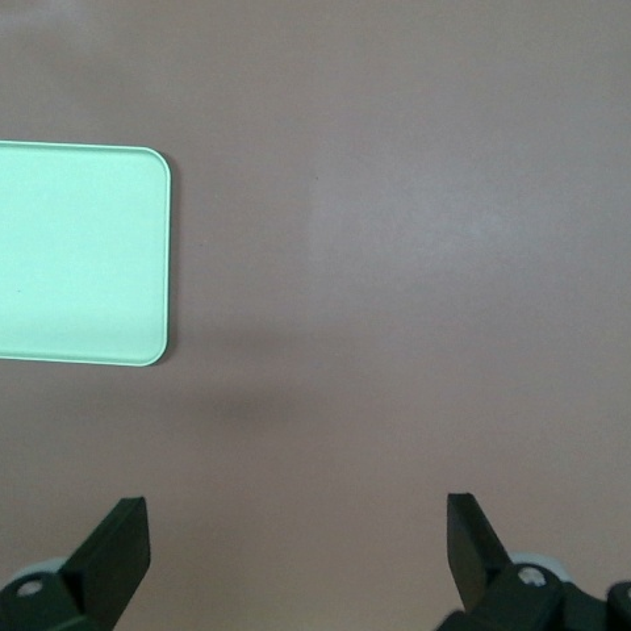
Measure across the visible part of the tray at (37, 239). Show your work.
Physical span ~ 26.8 cm
Opposite edges: (31, 359), (41, 143)
Span in pixels = sqrt((41 - 31)**2 + (359 - 143)**2) = 216 px
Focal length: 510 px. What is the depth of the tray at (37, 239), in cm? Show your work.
Depth = focal length * physical span / span in pixels = 510 * 26.8 / 216 = 63.3 cm
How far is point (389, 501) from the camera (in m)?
0.655
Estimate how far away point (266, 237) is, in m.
0.623
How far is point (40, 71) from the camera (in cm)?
60.8
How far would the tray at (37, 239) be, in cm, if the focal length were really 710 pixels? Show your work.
Depth = focal length * physical span / span in pixels = 710 * 26.8 / 216 = 88.1 cm
